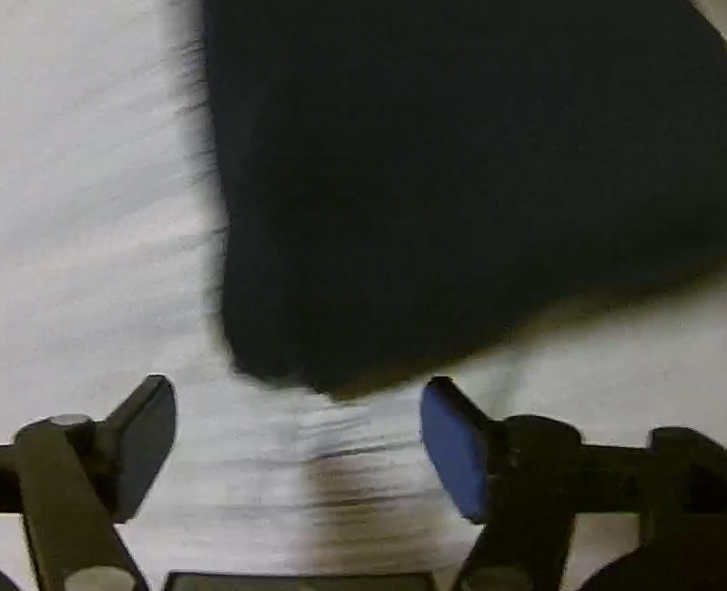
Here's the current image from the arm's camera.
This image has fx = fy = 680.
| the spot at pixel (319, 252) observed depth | 8.4 inches |
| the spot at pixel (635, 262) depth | 7.1 inches |
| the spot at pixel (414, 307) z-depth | 7.9 inches |
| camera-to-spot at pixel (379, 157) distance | 8.4 inches |
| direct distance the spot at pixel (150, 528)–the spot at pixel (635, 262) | 6.8 inches |
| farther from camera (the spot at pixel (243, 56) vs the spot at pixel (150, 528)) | the spot at pixel (243, 56) |
